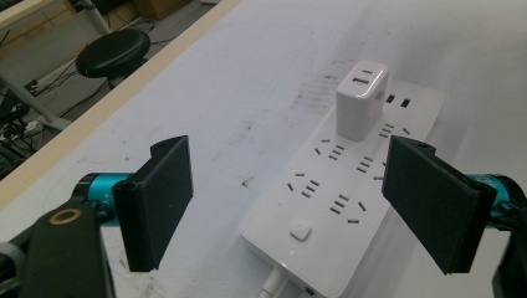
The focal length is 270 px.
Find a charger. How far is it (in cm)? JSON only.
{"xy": [362, 101], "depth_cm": 20.7}
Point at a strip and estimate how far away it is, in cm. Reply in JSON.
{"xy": [336, 186], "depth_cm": 21.1}
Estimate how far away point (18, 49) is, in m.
1.391
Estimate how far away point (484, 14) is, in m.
0.371
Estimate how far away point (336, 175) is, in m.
0.217
